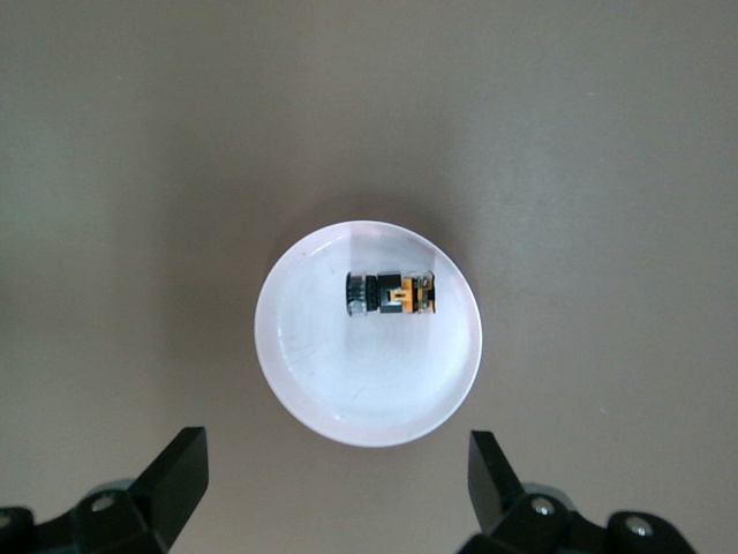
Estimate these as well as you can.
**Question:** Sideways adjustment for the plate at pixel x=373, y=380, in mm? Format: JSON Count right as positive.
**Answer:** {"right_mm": 14}

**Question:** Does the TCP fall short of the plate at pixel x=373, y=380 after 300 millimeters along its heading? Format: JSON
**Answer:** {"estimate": false}

